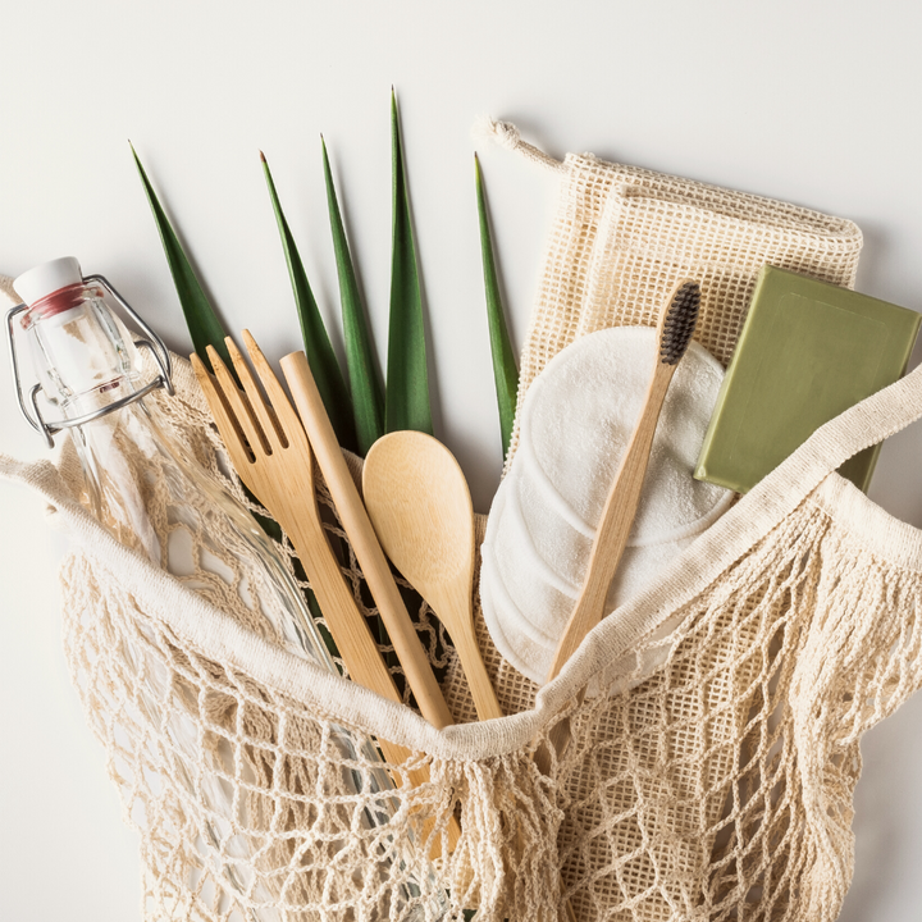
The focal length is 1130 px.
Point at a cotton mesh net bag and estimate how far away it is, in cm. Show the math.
Position in the image: (660, 251)
Opposite edges: (544, 259), (859, 241)
Apparent span = sqrt((859 - 544)^2 + (259 - 241)^2) = 316 px
Actual span ≈ 11.3 cm
Depth = focal length * actual span / apparent span = 1130 * 11.3 / 316 = 40.4 cm
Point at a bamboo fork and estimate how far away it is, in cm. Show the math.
Position in the image: (295, 511)
Opposite edges: (229, 338), (452, 845)
Apparent span = sqrt((452 - 229)^2 + (845 - 338)^2) = 554 px
Actual span ≈ 20.6 cm
Depth = focal length * actual span / apparent span = 1130 * 20.6 / 554 = 42.0 cm
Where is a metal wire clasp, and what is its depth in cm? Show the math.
Position in the image: (110, 407)
Opposite edges: (17, 398), (163, 341)
Apparent span = sqrt((163 - 17)^2 + (398 - 341)^2) = 157 px
Actual span ≈ 5.6 cm
Depth = focal length * actual span / apparent span = 1130 * 5.6 / 157 = 40.3 cm
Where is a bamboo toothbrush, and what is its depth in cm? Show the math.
Position in the image: (629, 475)
Opposite edges: (556, 675), (690, 283)
Apparent span = sqrt((690 - 556)^2 + (675 - 283)^2) = 414 px
Actual span ≈ 14.4 cm
Depth = focal length * actual span / apparent span = 1130 * 14.4 / 414 = 39.3 cm
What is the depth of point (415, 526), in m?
0.423
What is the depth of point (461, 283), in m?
0.433
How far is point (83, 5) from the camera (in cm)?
42.0
